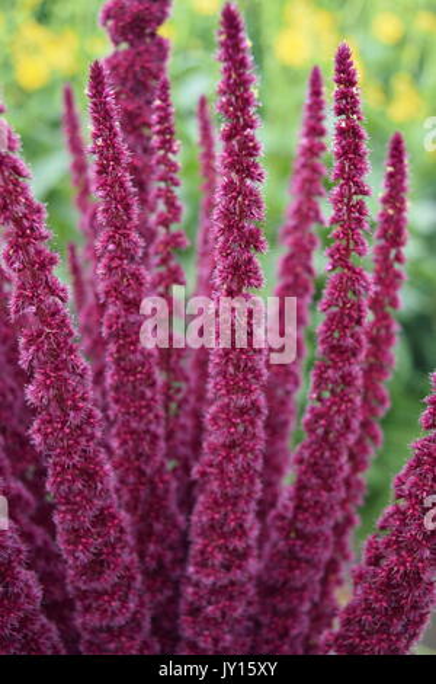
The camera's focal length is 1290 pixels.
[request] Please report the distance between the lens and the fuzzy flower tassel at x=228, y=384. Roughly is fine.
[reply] Approximately 36 centimeters.
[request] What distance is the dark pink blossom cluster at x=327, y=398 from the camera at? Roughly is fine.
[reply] 39 centimeters or so.
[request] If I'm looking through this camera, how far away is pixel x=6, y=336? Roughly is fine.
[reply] That's 41 centimeters.
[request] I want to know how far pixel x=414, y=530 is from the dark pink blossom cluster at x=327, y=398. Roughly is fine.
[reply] About 6 centimeters, straight-line.
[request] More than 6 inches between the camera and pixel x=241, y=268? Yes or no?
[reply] yes
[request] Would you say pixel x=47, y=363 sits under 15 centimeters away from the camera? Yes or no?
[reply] no
